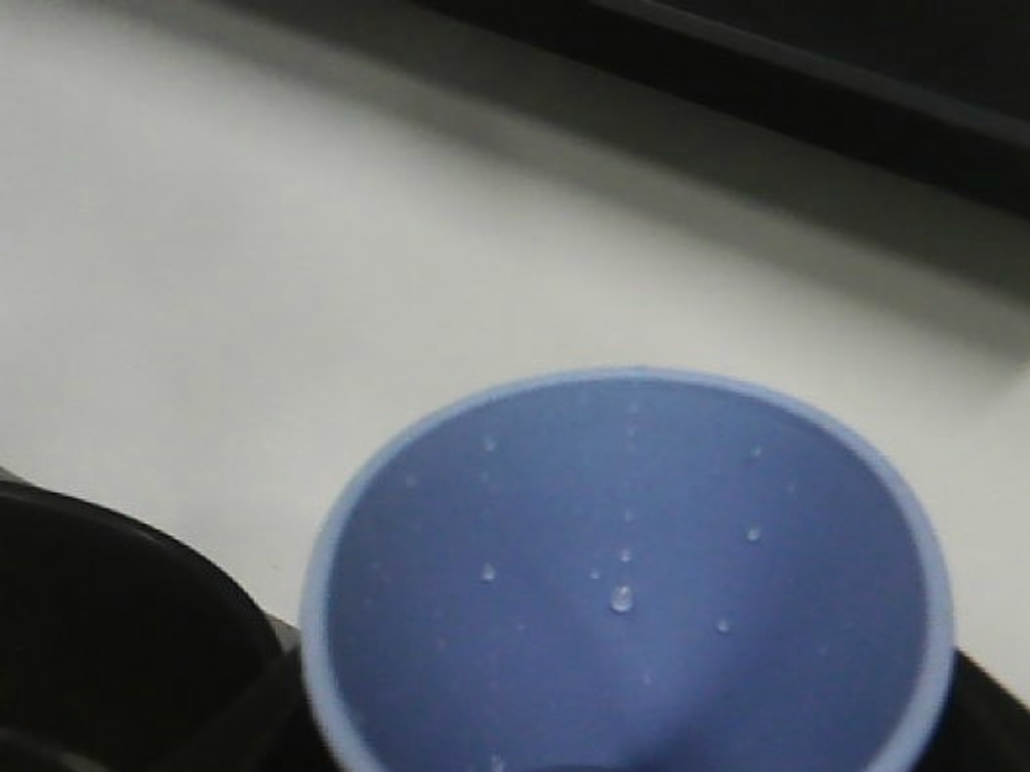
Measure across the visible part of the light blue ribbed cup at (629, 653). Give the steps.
Physical size: about 6.9 cm
Edge pixels: (305, 653), (952, 653)
Apparent size = 952 - 305 = 647 px
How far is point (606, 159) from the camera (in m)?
0.404
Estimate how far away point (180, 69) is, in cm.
44.4
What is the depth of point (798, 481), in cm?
12.7
